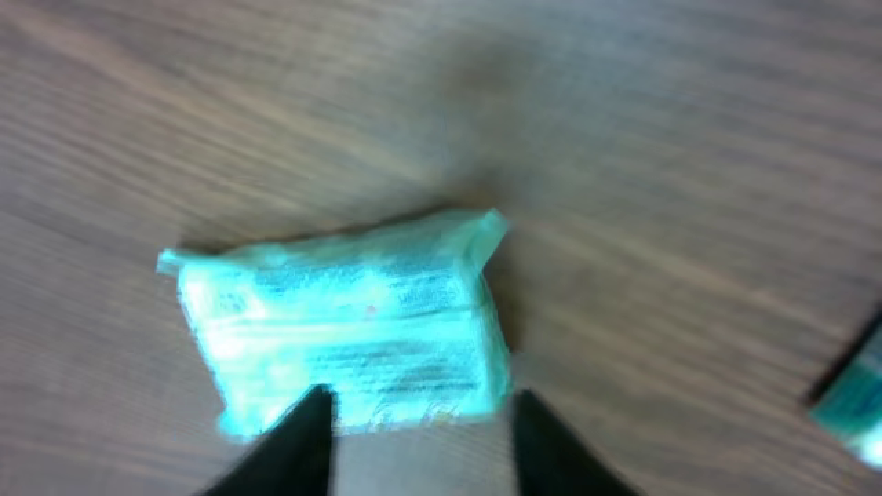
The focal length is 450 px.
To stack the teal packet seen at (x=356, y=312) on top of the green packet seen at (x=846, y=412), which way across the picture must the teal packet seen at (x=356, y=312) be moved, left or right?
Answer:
right
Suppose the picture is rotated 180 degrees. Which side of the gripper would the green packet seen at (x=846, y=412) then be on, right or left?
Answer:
left
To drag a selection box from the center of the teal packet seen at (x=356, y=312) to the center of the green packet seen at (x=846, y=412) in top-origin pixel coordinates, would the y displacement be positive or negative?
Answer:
positive
